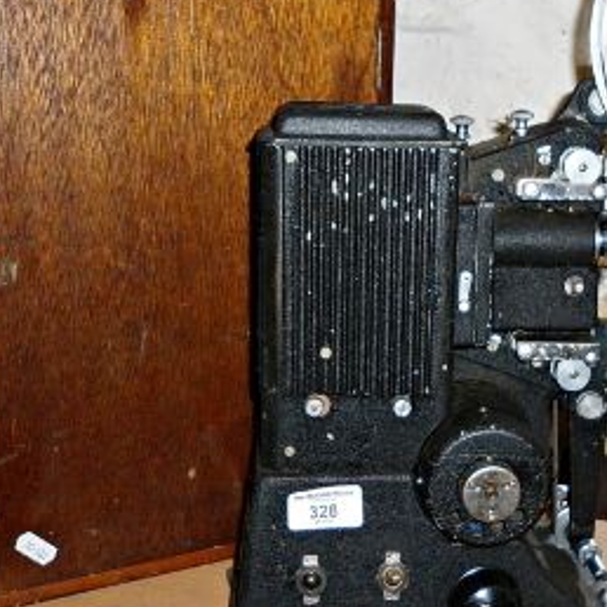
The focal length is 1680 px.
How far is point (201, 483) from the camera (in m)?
0.925
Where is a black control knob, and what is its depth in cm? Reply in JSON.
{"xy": [485, 603], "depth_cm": 82.0}
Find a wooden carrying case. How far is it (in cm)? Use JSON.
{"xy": [95, 201], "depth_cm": 85.5}
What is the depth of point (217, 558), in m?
0.943
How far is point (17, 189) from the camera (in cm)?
83.4
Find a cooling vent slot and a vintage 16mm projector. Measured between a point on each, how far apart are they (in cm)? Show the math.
Cooling vent slot: at (365, 267), depth ≈ 80.0 cm
Vintage 16mm projector: at (507, 307), depth ≈ 83.1 cm
Offset in the image plane ≈ 7.2 cm
Depth offset = 83.1 − 80.0 = 3.1 cm
Total distance = √(offset in the image plane² + depth offset²) = √(7.2² + 3.1²) = 7.8 cm
